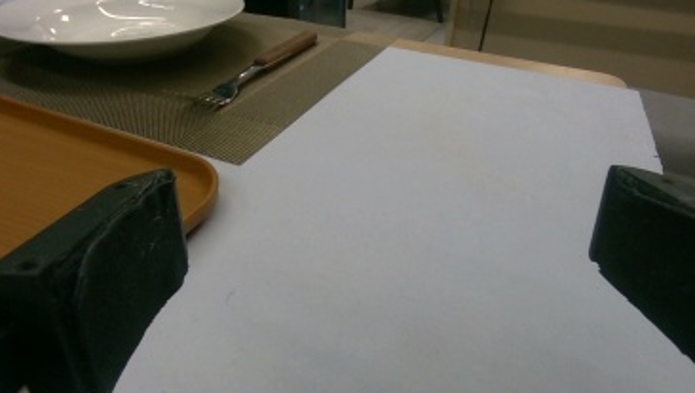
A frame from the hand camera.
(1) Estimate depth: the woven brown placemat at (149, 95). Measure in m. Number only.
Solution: 0.317
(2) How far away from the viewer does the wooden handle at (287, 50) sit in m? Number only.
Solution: 0.383
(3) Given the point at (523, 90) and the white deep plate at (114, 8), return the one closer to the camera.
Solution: point at (523, 90)
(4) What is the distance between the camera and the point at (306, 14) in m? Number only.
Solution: 1.685
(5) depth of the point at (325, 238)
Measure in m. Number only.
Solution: 0.196
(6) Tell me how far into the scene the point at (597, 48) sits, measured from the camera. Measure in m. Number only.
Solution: 1.292
